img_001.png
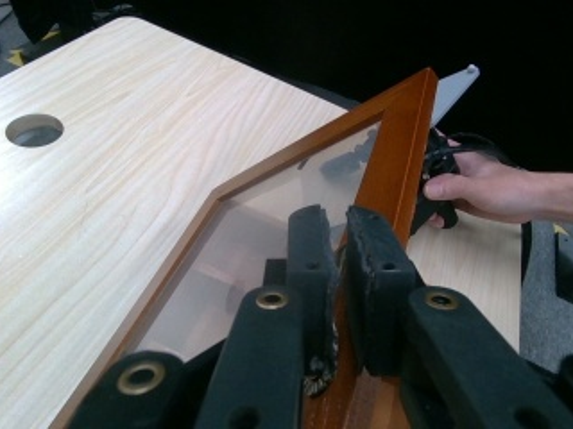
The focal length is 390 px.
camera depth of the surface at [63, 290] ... 12.0 in
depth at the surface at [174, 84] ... 18.9 in
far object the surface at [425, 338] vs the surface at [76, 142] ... the surface at [76, 142]
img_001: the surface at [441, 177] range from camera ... 13.0 in
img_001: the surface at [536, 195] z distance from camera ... 13.6 in
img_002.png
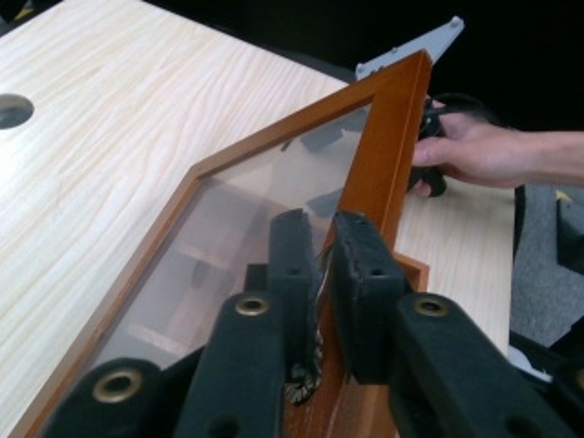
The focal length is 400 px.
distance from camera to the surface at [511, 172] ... 13.8 in
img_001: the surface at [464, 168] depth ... 14.0 in
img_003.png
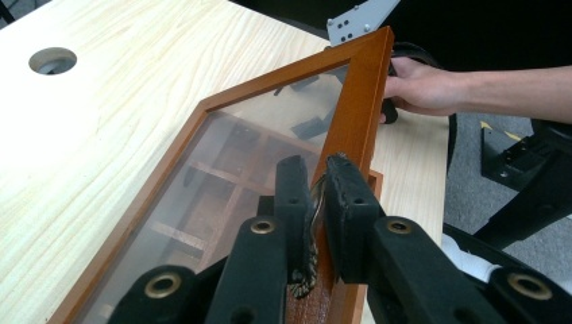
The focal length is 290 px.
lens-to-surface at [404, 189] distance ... 14.3 in
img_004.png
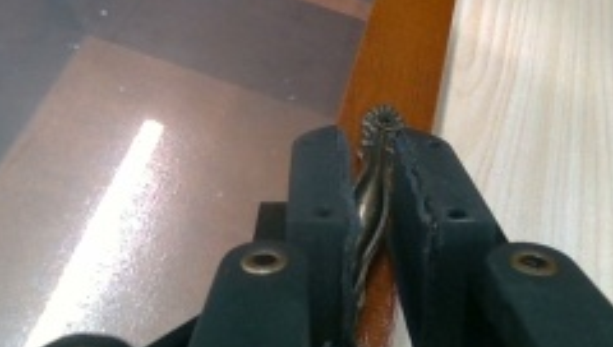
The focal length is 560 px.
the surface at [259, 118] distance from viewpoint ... 7.4 in
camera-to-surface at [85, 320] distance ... 5.7 in
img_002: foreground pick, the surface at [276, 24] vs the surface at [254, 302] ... the surface at [254, 302]
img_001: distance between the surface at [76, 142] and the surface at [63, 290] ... 6.5 in
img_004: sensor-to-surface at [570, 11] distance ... 9.9 in
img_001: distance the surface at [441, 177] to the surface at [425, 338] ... 11.5 in
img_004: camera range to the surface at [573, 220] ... 7.8 in
